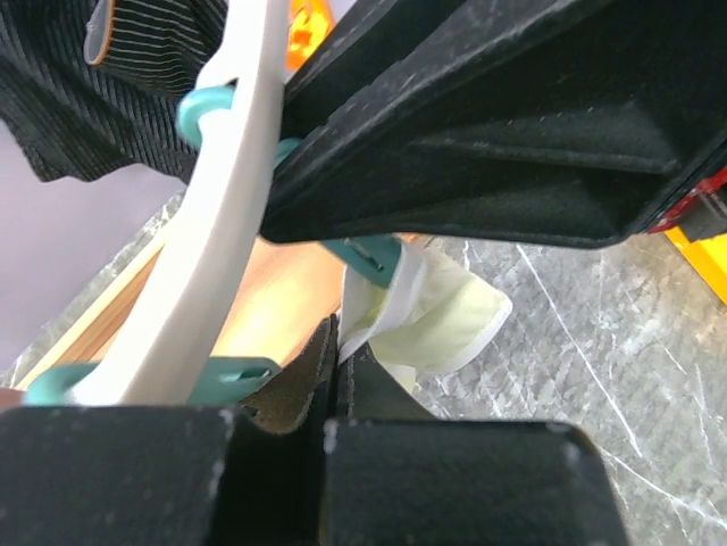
The black striped garment at <102, 102> has a depth from the camera of 31.3 centimeters.
In this image, the depth of the surface at <189, 122> is roughly 7.4 centimeters.
The distance of the black striped garment at <102, 102> from the surface at <704, 109> is about 35.4 centimeters.
Relative to the camera, the surface at <643, 386> sits at a depth of 44.4 centimeters.
When the surface at <75, 212> and the surface at <704, 109> are compared by distance to the camera, the closer is the surface at <704, 109>.
The depth at the surface at <715, 171> is 7.8 centimeters.
From where the picture was taken, the surface at <502, 185> is about 9.3 centimeters away.
